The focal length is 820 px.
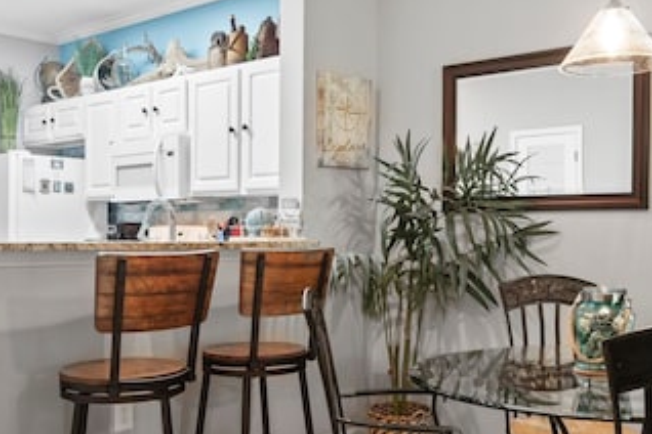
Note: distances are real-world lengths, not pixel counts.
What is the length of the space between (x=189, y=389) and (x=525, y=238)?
1.70 metres

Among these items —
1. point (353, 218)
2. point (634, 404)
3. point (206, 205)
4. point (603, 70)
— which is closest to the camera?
point (634, 404)

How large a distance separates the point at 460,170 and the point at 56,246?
190cm

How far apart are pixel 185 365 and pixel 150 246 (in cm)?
57

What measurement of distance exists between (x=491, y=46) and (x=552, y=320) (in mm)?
1372

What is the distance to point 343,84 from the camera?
432 cm

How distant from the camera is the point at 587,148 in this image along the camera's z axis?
3.69 m

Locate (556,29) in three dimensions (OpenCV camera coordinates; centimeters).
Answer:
(107, -87, 379)

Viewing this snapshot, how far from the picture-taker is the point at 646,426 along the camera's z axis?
1.57 metres

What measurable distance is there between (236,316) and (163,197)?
5.49 feet

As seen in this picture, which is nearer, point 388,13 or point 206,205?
point 388,13

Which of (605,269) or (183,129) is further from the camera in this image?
(183,129)

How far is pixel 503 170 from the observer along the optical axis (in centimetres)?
393

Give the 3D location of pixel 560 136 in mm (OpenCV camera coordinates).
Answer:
(1093, -376, 3785)

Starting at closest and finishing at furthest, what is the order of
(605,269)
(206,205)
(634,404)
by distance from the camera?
1. (634,404)
2. (605,269)
3. (206,205)

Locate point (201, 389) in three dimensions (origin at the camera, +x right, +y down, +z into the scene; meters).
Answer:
(-0.50, 0.70, 3.35)

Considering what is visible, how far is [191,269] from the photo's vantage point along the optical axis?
9.02 ft

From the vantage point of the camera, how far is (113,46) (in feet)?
21.1

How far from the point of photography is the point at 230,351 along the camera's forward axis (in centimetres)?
335

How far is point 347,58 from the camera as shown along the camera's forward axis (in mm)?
4387

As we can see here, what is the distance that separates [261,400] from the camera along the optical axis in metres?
3.56

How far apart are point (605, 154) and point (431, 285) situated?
101 cm

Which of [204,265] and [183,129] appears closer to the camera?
[204,265]
